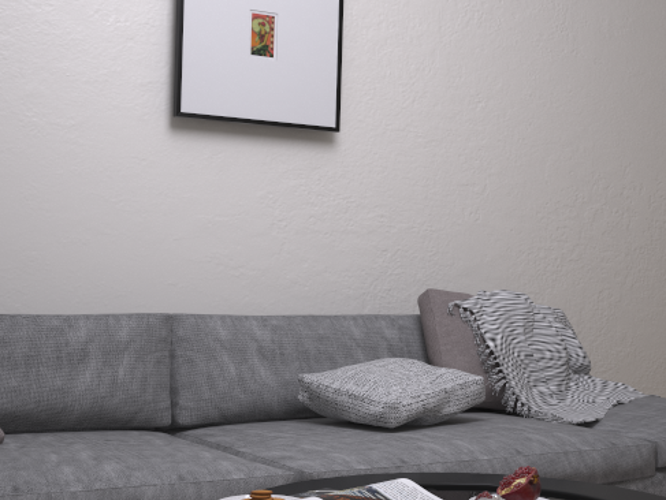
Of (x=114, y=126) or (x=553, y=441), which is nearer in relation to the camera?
(x=553, y=441)

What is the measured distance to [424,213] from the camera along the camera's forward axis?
430 cm

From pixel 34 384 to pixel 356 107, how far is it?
59.7 inches

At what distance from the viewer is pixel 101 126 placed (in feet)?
12.3

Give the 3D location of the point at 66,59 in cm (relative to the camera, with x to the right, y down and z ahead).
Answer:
(-79, -57, 368)

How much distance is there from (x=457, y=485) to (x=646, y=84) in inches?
108

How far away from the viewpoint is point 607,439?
10.8 ft

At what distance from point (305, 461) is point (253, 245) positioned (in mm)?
1216

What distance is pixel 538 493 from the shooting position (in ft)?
7.54

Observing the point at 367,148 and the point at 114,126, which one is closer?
the point at 114,126

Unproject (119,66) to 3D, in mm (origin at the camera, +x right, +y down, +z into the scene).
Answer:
(-648, -561, 3761)

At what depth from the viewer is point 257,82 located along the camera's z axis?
391cm

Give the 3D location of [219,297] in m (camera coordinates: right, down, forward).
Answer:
(-0.36, 0.15, 3.92)

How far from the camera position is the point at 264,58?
3.92m

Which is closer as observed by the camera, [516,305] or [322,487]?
[322,487]

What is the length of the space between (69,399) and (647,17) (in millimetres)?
2831

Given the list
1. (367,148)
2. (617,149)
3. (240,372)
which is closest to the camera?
(240,372)

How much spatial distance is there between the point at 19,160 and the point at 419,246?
1.41 metres

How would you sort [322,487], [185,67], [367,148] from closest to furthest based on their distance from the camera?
[322,487] → [185,67] → [367,148]

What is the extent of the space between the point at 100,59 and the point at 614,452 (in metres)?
1.91

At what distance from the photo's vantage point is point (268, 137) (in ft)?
13.1

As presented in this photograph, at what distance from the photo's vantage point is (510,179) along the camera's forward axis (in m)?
4.48

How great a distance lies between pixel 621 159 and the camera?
4746 millimetres
